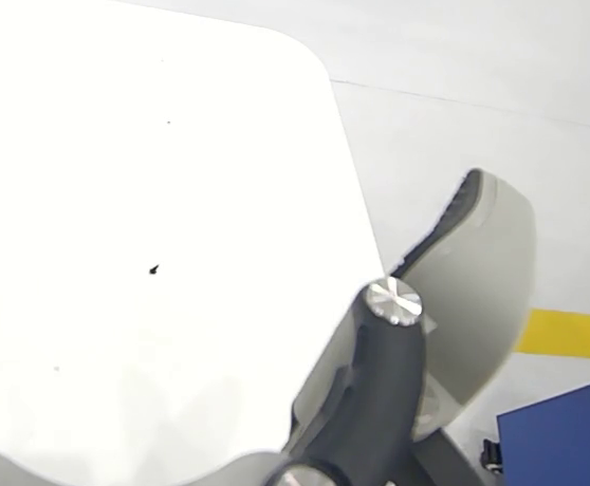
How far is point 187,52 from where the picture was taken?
About 14.7 in.
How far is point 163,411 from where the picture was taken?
About 9.6 in.
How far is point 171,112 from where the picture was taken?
About 13.2 in.
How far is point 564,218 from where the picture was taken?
About 59.4 in.
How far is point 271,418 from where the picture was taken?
About 10.4 in.
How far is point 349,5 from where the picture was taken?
About 65.4 in.
